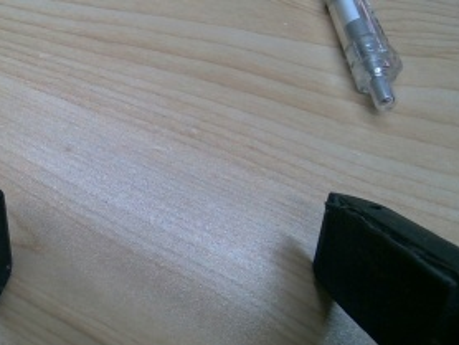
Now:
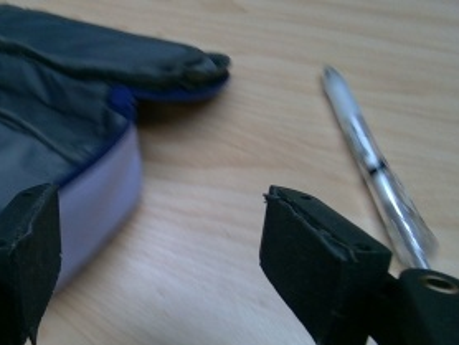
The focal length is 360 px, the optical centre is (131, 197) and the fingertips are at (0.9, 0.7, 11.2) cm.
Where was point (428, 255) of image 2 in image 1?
[390, 78]
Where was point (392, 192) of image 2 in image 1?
[353, 6]
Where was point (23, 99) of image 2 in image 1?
out of view
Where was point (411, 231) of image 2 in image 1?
[374, 48]
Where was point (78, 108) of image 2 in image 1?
out of view
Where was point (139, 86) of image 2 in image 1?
out of view
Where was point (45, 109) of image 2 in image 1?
out of view
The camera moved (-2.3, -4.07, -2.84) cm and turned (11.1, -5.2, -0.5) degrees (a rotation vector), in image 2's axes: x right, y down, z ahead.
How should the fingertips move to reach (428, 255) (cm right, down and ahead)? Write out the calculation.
Same point in image 1: (390, 78)
Lens distortion: small
Corrected for the turn = (390, 78) rotated by (-11.1, 5.2, 0.5) degrees = (431, 148)
Disparity in y = 148 - 255 = -107 px
Pixels from centre = 148 - 197 = -49 px
Depth = (focal length × move down - pixels from centre × move ahead) / disparity = (360 × (-4.07) - (-49) × (-2.84)) / (-107) = (-1465.2 - 139.16) / (-107) = -1604.36 / (-107) = 15.0 cm
Right of the camera = (x - centre x) × depth / focal length = (428 - 131) × 15.0 / 360 = 12.4 cm
Down from the camera = (y - centre y) × depth / focal length = (255 - 197) × 15.0 / 360 = 2.4 cm
From the fingertips = (right, down, depth) - fingertips = (12.4, 2.4, 15.0) - (0.9, 0.7, 11.2) = (11.5, 1.7, 3.8) cm
Would closing now pinch that exact spot? no
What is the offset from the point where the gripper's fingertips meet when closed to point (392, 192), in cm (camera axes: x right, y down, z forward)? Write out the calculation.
Same point in image 1: (353, 6)
Lens distortion: small
Corrected for the turn = (353, 6) rotated by (-11.1, 5.2, 0.5) degrees = (382, 82)
Disparity in y = 82 - 192 = -110 px
Pixels from centre = 82 - 197 = -115 px
Depth = (focal length × move down - pixels from centre × move ahead) / disparity = (360 × (-4.07) - (-115) × (-2.84)) / (-110) = (-1465.2 - 326.6) / (-110) = -1791.8 / (-110) = 16.3 cm
Right of the camera = (x - centre x) × depth / focal length = (392 - 131) × 16.3 / 360 = 11.8 cm
Down from the camera = (y - centre y) × depth / focal length = (192 - 197) × 16.3 / 360 = -0.2 cm
From the fingertips = (right, down, depth) - fingertips = (11.8, -0.2, 16.3) - (0.9, 0.7, 11.2) = (10.9, -0.9, 5.1) cm
Would closing now pinch that exact spot? no
